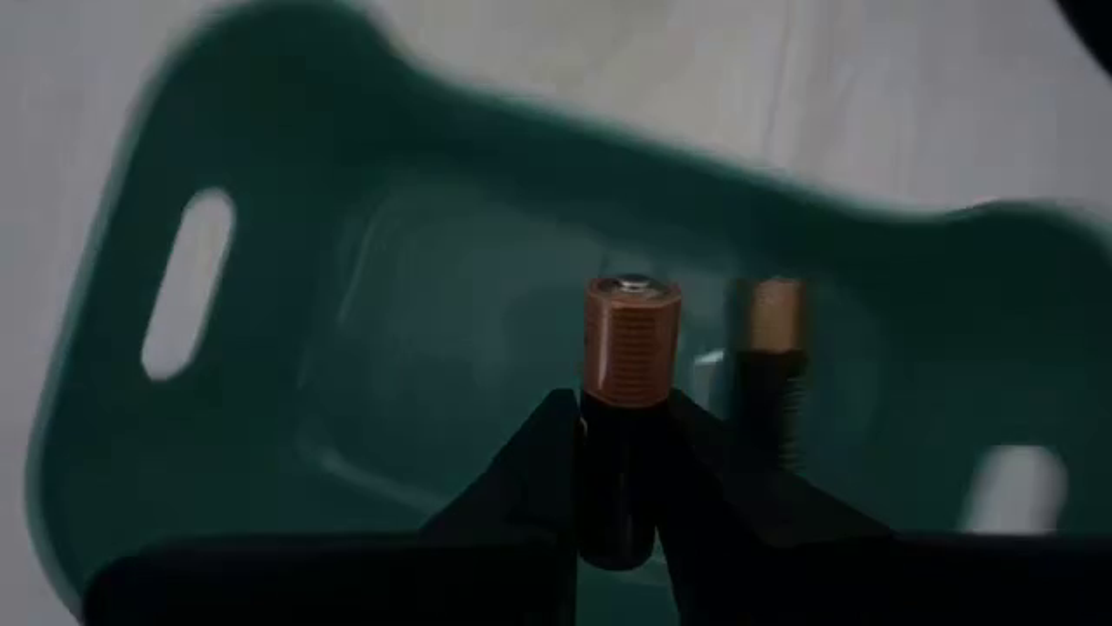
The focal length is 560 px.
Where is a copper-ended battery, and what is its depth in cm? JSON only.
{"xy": [631, 324], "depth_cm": 8.6}
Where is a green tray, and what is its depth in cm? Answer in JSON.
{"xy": [438, 202], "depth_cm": 14.1}
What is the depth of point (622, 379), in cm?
8.9
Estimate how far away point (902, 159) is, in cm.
13.9
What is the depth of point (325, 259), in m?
0.139
